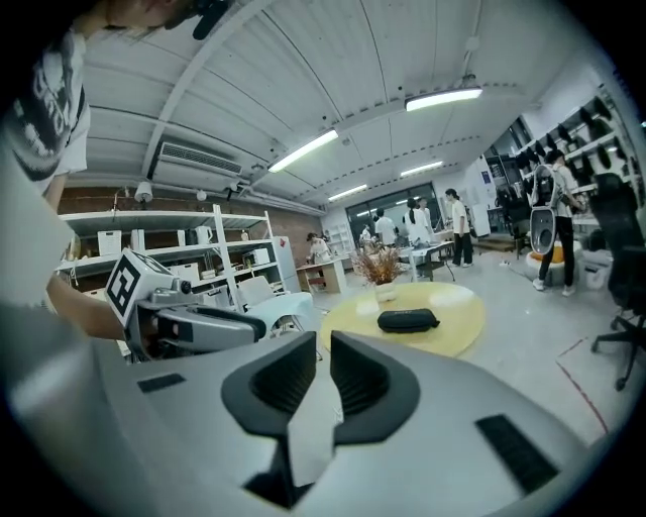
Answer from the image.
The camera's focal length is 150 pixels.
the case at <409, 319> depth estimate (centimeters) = 35.6
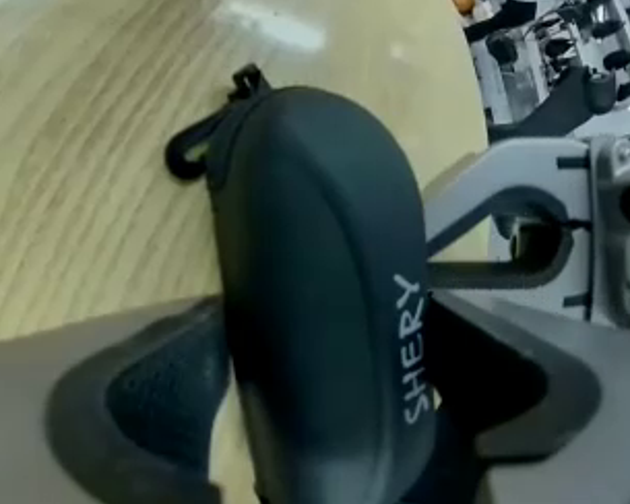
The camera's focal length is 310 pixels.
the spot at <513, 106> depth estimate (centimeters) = 221.1
